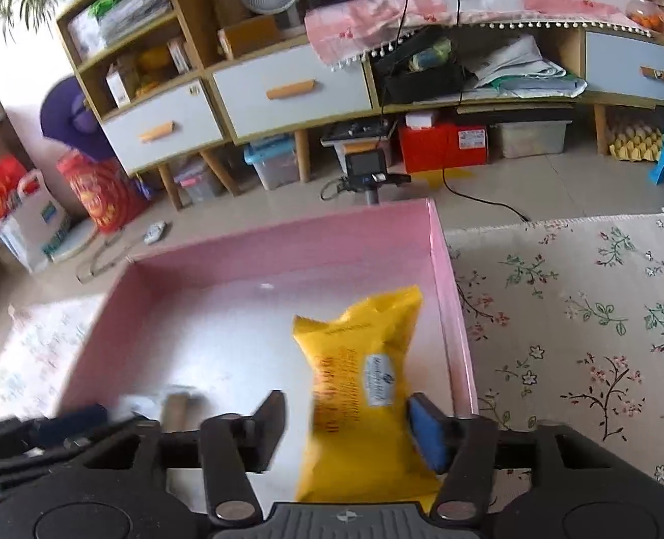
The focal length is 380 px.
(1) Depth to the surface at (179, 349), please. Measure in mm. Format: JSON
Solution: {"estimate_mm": 260}
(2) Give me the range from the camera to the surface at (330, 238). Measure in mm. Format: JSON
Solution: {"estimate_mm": 265}
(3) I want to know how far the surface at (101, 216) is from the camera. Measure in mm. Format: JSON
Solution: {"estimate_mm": 1201}
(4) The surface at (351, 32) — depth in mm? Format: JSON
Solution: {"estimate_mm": 730}
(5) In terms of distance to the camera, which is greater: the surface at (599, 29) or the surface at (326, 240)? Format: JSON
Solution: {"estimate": "surface at (599, 29)"}
